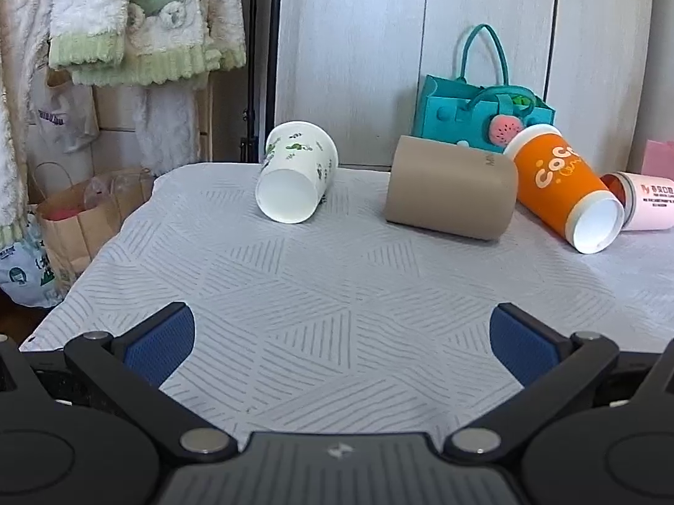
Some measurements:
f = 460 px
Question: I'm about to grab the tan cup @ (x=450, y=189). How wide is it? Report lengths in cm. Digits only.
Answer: 10.6

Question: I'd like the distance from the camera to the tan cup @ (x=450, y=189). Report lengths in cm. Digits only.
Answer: 36.6

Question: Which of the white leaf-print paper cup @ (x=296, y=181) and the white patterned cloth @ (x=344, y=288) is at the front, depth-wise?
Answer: white patterned cloth

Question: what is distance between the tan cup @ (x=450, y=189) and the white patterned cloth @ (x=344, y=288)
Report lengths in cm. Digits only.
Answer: 12.5

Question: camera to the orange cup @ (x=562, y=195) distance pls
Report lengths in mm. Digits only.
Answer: 388

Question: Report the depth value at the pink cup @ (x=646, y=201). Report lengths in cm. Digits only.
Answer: 40.6

